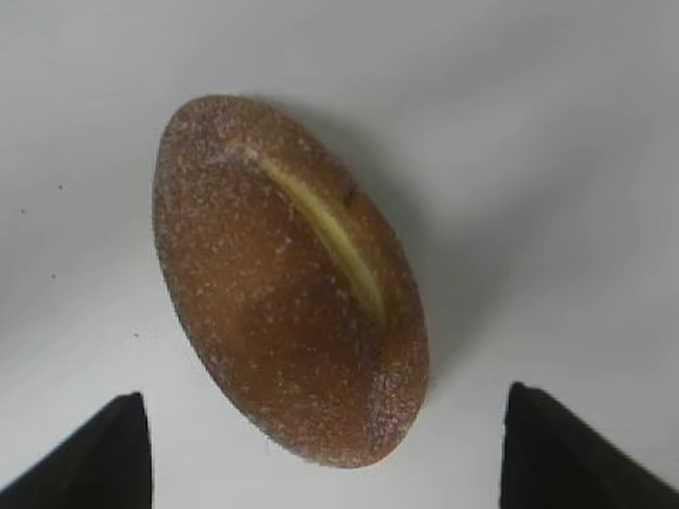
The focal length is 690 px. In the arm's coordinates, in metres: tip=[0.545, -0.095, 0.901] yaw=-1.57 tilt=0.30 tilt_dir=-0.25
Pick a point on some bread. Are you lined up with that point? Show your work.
Bread: pixel (278, 289)
Spot straight below the gripper: (305, 366)
Error right in the picture ≈ -0.006 m
Error up in the picture ≈ 0.019 m
Picture right, in the arm's axes = (cos(yaw), sin(yaw)) = (cos(-1.57), sin(-1.57)) = (0.001, -1.000)
Picture up, in the arm's axes = (-sin(yaw), cos(yaw)) = (1.000, 0.001)
Move = error right × picture right + error up × picture up = -0.006 × (0.001, -1.000) + 0.019 × (1.000, 0.001) = (0.019, 0.006) m
New position = tip + move = (0.545, -0.095) + (0.019, 0.006) = (0.564, -0.089) m
Distance to move = √(0.019² + 0.006²) = 0.01992 m
Lined up (within 0.02 m)? 0.01992 < 0.02, so yes
